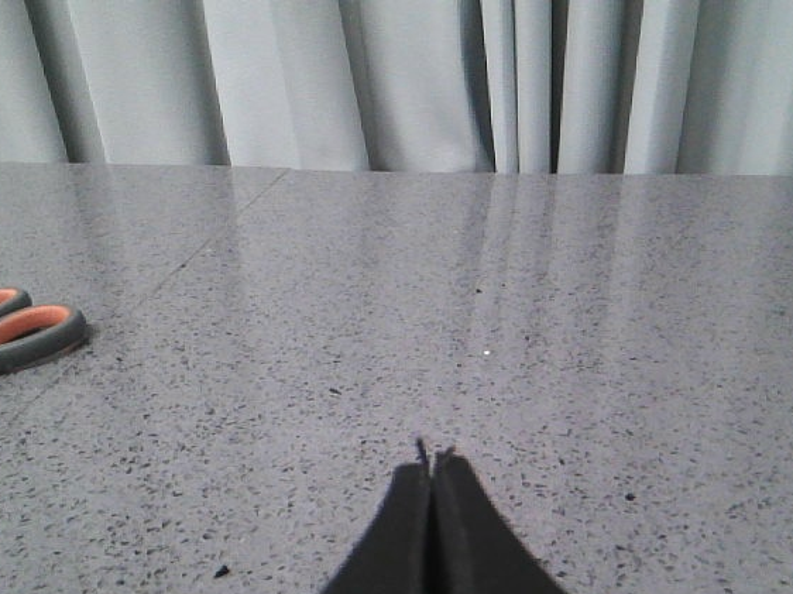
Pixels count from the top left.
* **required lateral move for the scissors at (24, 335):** Left.
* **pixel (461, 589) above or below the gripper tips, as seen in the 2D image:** Below.
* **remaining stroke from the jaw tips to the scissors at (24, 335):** 219 millimeters.
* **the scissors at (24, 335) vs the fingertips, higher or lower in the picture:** Higher.
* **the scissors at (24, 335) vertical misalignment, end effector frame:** Down by 53 millimeters.
